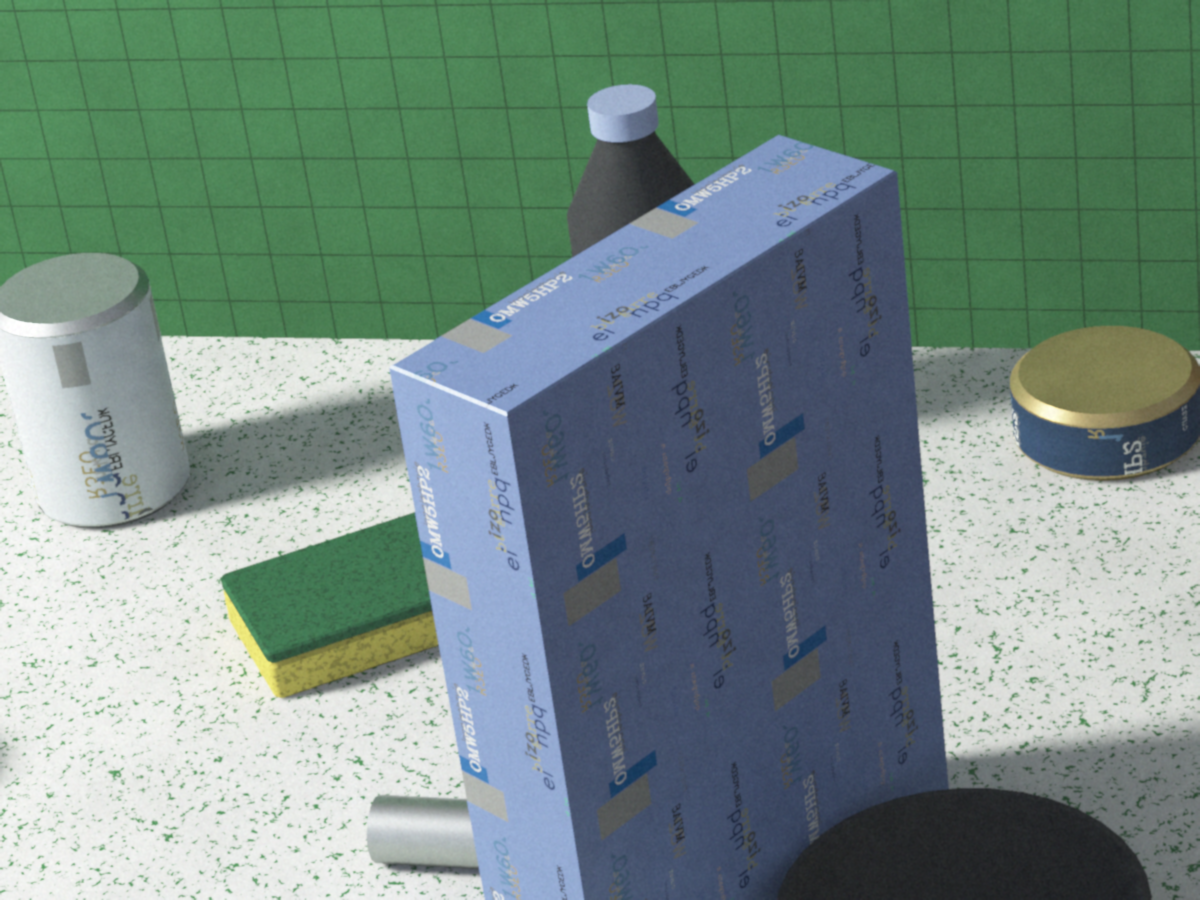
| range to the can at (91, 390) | 150cm. |
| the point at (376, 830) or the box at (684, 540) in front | The box at (684, 540). |
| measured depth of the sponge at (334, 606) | 142cm. |
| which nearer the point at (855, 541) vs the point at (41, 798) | The point at (855, 541). |
